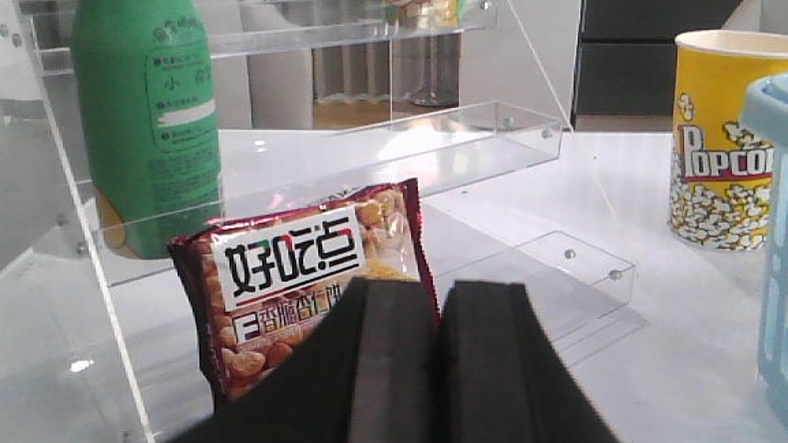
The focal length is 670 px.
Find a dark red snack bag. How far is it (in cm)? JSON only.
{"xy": [262, 278], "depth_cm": 33.6}
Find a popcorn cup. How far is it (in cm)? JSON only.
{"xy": [720, 162], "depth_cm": 57.0}
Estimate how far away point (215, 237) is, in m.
0.33
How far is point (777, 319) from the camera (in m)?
0.39
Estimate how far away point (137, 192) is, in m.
0.34
